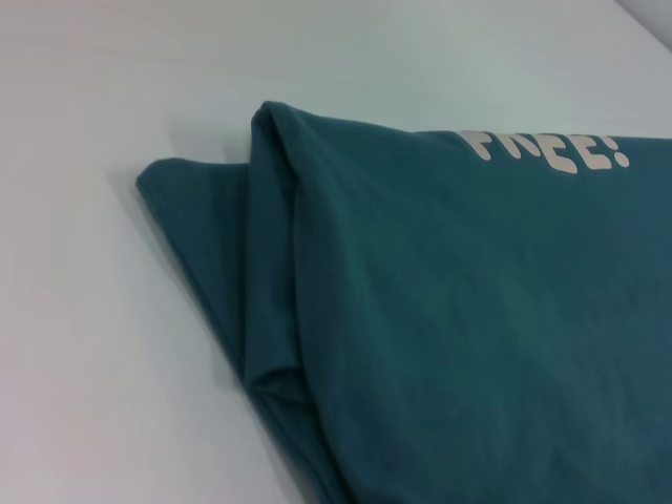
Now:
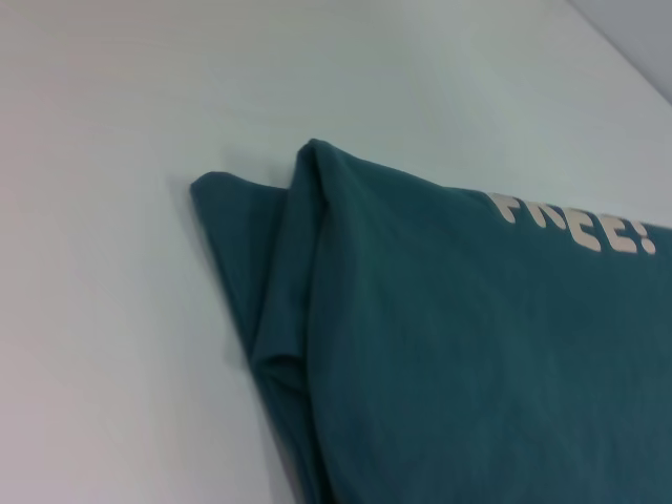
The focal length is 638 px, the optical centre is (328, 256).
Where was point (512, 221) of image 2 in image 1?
[488, 157]
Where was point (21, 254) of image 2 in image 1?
out of view
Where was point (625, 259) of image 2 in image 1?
[602, 177]
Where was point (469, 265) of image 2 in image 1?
[449, 212]
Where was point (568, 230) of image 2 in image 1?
[543, 157]
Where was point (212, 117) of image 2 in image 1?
[149, 95]
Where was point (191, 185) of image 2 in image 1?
[138, 179]
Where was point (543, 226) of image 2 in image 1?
[518, 157]
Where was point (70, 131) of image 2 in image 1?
out of view
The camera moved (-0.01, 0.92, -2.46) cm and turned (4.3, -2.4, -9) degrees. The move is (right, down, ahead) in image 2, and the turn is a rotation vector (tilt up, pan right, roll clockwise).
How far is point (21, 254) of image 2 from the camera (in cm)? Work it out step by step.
Same point in image 1: out of view, so can't triangulate
Depth ≈ 25.4 cm
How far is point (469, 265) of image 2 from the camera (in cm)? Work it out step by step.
Same point in image 1: (449, 212)
Lens distortion: small
Without the rotation = (449, 212) rotated by (-4.3, 2.4, 9) degrees = (478, 281)
Disparity in y = 281 - 265 = 16 px
Pixels from centre = 281 - 256 = 25 px
Depth = (focal length * move down - pixels from centre * move ahead) / disparity = (638 * 0.92 - 25 * (-2.46)) / 16 = (586.96 - (-61.5)) / 16 = 648.46 / 16 = 40.5 cm
